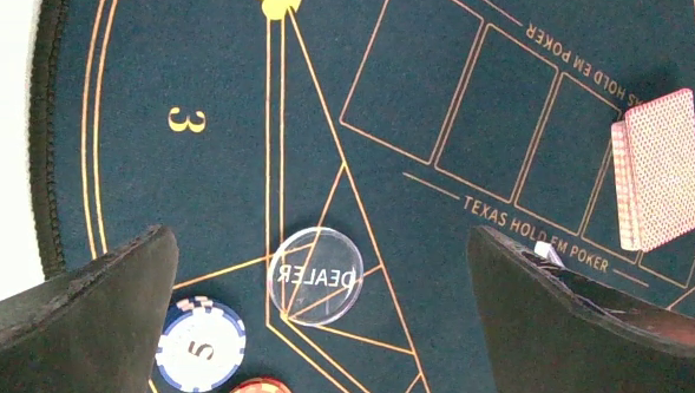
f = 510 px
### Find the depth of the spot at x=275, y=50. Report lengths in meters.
0.238 meters.

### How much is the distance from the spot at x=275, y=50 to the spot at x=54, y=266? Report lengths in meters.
They're about 0.137 meters apart.

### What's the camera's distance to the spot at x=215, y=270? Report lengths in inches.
Roughly 9.4 inches from the viewpoint.

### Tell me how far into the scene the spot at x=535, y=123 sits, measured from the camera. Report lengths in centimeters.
That's 31.2 centimeters.

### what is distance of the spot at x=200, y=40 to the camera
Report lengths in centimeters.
Its depth is about 22.3 centimeters.

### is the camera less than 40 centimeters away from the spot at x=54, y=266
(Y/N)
Y

